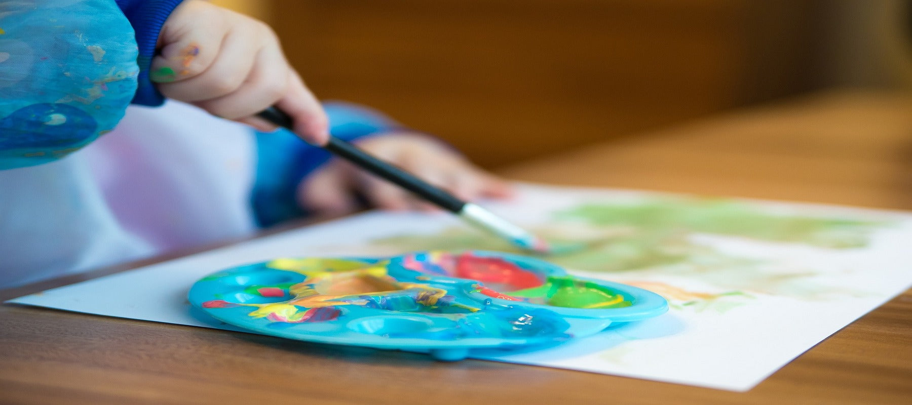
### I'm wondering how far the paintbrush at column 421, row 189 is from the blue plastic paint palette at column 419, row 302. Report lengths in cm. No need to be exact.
14 centimetres

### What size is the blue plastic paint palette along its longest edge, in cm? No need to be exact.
19 centimetres

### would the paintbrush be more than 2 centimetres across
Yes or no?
no

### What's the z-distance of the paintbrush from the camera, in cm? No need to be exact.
68 centimetres

